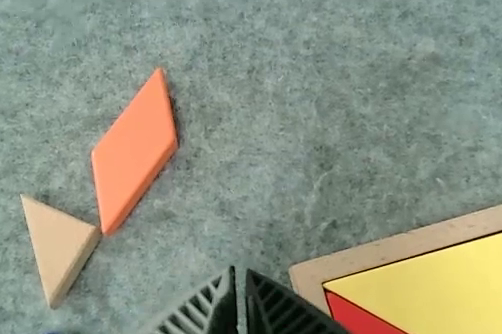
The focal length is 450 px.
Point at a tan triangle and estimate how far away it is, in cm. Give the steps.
Position in the image: (57, 246)
Opposite edges: (34, 251), (100, 235)
Size in the image = √((100 − 34)² + (251 − 235)²) = 68 px
Actual size ≈ 2.5 cm
Depth = focal length × actual size ÷ size in the image = 450 × 2.5 ÷ 68 = 16.5 cm
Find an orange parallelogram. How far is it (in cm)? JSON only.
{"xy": [134, 152], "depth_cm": 18.0}
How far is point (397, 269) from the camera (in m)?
0.17
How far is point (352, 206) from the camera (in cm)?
17.8
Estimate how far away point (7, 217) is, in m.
0.18
